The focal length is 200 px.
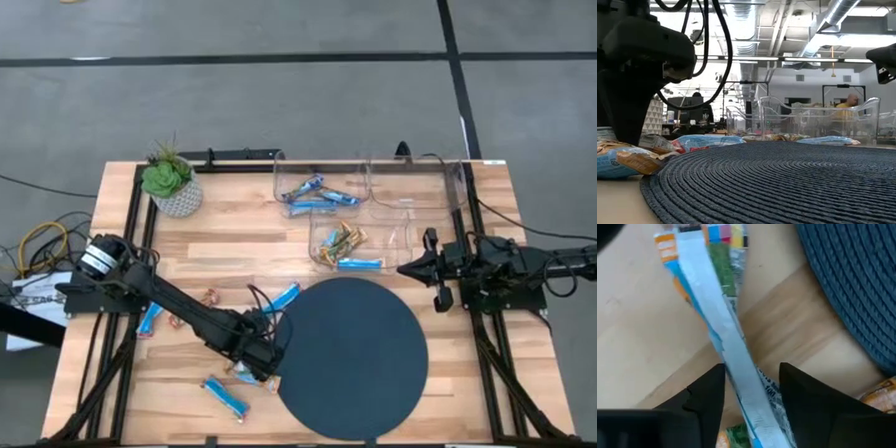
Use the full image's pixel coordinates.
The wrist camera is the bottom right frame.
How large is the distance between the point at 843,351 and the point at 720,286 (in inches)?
3.50

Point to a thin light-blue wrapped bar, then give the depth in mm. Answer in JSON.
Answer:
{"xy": [728, 342], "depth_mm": 95}

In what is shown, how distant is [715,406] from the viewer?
7.7cm

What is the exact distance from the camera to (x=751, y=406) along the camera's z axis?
10.2cm

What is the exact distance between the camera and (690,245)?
0.086 meters

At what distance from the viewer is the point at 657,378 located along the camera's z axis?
0.396 feet

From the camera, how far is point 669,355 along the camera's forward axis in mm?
118

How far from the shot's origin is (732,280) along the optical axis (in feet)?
0.308

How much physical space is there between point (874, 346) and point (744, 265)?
93 millimetres

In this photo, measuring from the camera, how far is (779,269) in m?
0.111

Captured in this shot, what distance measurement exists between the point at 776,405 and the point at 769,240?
0.087m

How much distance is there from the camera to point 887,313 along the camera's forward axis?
0.121 metres

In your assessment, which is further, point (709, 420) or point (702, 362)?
point (702, 362)

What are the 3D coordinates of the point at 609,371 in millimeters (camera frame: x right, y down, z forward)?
(-82, 22, 116)

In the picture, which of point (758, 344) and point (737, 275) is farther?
point (758, 344)

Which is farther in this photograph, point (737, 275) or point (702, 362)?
point (702, 362)

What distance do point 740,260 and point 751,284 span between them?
1.9 centimetres

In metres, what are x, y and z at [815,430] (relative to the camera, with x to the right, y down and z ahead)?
(0.023, 0.032, 0.069)
